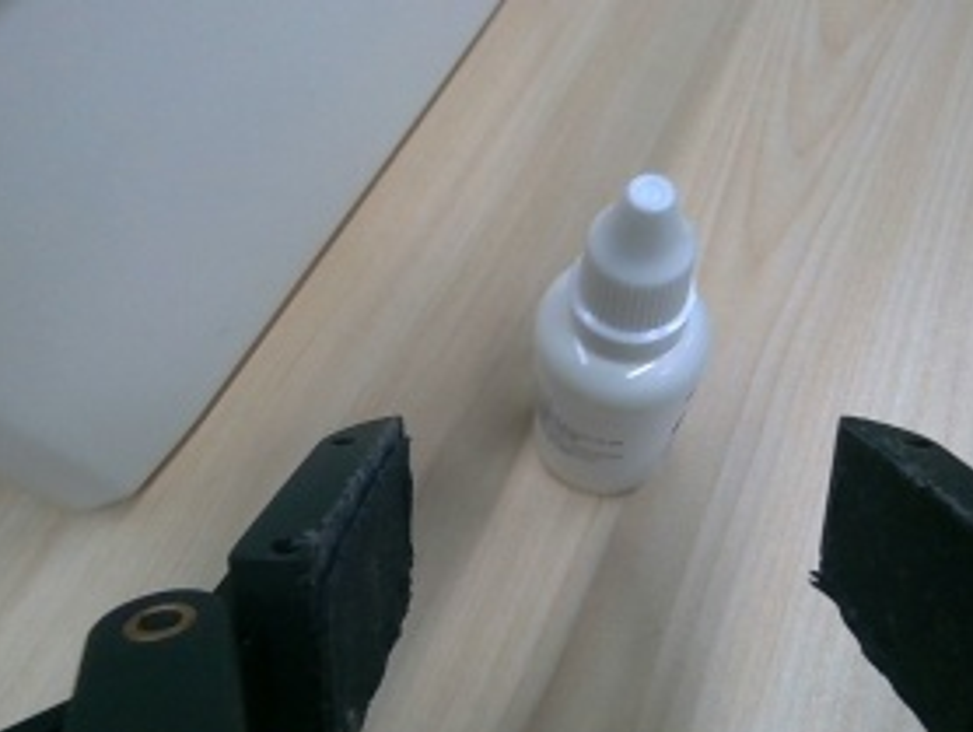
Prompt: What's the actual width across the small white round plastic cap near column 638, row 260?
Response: 16mm

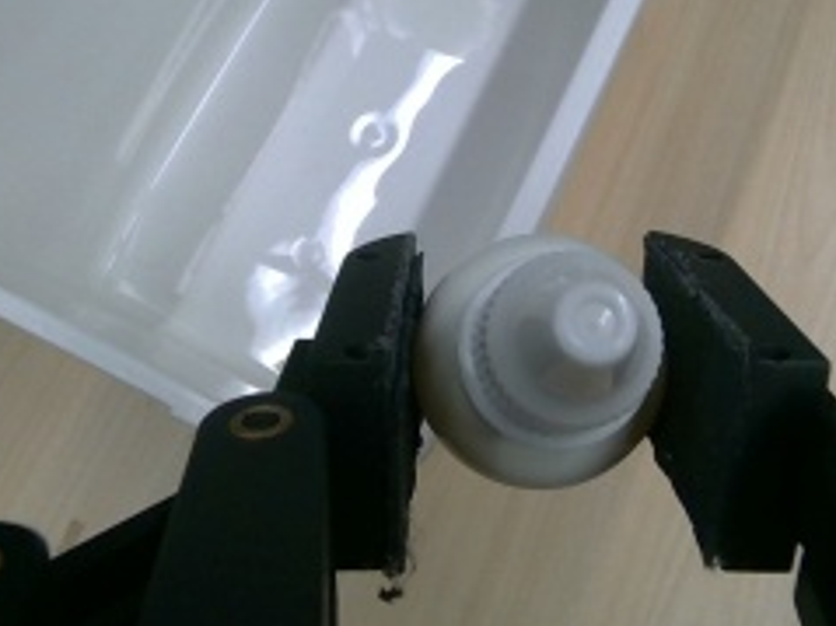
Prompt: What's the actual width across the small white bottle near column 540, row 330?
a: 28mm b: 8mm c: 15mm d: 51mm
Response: a

